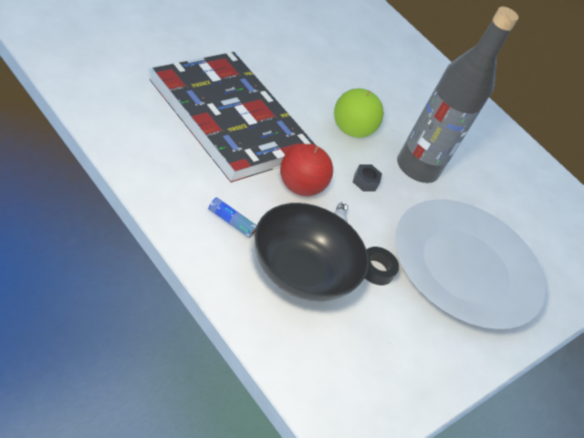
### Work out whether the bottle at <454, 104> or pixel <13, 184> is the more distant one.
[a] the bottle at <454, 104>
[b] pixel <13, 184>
[b] pixel <13, 184>

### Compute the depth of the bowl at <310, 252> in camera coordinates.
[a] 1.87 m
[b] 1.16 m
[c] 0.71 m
[b] 1.16 m

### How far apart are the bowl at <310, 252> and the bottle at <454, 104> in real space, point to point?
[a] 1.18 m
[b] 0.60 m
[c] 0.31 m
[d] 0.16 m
[c] 0.31 m

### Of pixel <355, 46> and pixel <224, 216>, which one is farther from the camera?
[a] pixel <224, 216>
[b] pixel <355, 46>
[b] pixel <355, 46>

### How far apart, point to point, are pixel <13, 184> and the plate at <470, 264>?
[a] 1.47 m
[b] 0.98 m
[a] 1.47 m

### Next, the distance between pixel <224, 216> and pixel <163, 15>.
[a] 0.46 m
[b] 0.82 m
[a] 0.46 m

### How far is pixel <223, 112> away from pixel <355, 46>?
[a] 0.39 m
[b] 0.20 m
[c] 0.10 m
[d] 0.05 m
[a] 0.39 m

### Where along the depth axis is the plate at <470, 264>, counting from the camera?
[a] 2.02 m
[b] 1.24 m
[b] 1.24 m

